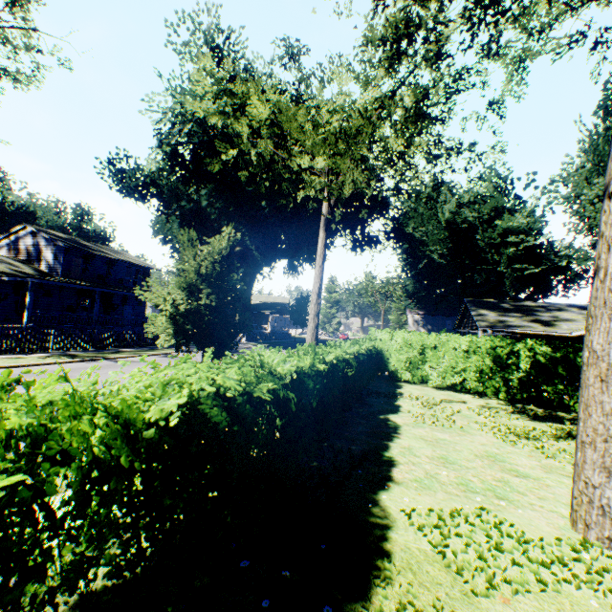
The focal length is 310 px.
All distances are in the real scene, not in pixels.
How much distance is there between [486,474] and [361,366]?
6129 mm

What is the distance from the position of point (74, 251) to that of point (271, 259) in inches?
763

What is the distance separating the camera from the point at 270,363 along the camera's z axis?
4.56m

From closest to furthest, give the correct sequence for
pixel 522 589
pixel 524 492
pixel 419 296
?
pixel 522 589
pixel 524 492
pixel 419 296

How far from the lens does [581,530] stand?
4.62 metres

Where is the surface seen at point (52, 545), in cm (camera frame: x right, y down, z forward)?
(-125, 118, 150)

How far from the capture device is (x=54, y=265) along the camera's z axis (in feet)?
94.4

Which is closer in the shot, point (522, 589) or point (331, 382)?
point (522, 589)

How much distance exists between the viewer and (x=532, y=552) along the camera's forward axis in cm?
417

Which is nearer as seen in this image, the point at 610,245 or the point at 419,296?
the point at 610,245

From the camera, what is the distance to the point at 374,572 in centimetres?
359

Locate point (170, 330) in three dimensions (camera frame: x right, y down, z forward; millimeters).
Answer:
(-3482, 628, 7875)

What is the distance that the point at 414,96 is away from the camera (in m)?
14.2

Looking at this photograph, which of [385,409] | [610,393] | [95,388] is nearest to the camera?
[95,388]

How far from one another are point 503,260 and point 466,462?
39477mm

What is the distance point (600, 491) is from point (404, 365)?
12.5m

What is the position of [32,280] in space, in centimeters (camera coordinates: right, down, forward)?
(-1960, -182, 2197)

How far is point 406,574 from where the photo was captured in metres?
3.60

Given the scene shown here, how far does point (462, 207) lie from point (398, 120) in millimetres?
29577

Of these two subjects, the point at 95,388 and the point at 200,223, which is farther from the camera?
the point at 200,223

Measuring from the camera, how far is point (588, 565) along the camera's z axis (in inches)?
155

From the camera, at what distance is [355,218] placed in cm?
4100

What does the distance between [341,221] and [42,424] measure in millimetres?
42044
